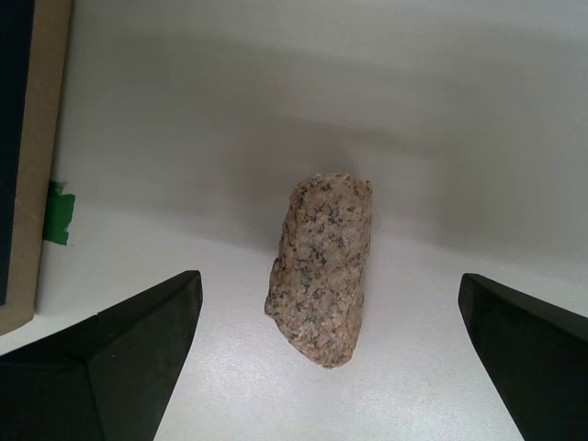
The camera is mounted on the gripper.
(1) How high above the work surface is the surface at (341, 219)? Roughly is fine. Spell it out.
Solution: Three centimetres.
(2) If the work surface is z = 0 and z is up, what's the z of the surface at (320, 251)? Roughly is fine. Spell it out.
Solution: Four centimetres.
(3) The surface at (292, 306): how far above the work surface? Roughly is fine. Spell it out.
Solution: Four centimetres.
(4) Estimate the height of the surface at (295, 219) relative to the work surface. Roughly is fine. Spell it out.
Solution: Four centimetres.
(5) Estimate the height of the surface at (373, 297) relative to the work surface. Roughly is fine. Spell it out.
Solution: Zero centimetres.
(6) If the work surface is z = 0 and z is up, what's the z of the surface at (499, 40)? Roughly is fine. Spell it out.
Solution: Zero centimetres.
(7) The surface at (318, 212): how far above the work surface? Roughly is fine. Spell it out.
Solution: Four centimetres.
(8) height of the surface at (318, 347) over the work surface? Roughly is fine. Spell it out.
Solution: Three centimetres.
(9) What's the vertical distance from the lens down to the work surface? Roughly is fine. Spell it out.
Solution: Fourteen centimetres.
